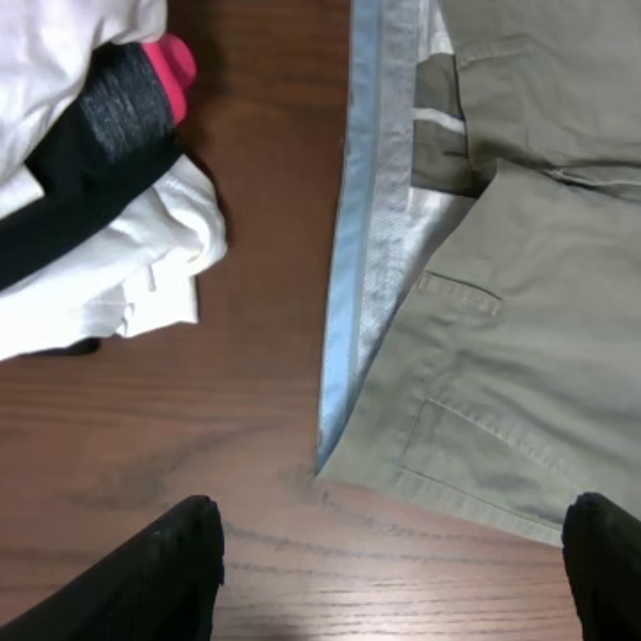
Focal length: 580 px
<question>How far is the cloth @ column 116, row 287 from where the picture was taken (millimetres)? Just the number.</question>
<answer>294</answer>
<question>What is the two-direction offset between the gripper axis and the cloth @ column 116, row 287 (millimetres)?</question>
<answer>left by 143; down by 42</answer>
